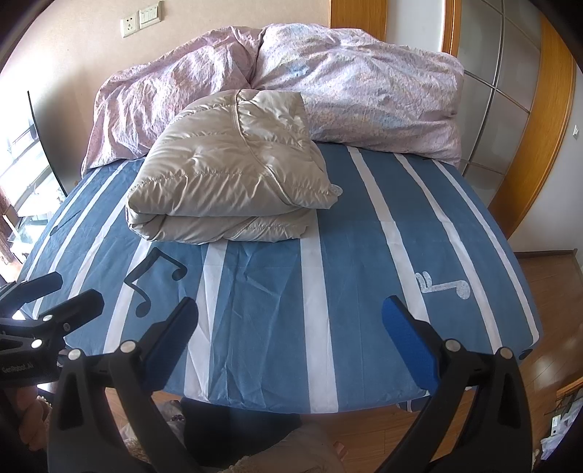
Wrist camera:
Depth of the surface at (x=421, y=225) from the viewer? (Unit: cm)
34.5 centimeters
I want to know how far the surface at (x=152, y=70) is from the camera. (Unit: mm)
421 millimeters
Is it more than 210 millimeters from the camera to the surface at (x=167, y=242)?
yep
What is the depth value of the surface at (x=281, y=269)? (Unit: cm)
28.7 centimeters
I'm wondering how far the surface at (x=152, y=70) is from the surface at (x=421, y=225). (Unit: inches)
31.2 inches
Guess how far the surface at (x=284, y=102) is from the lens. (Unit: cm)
32.9 centimeters
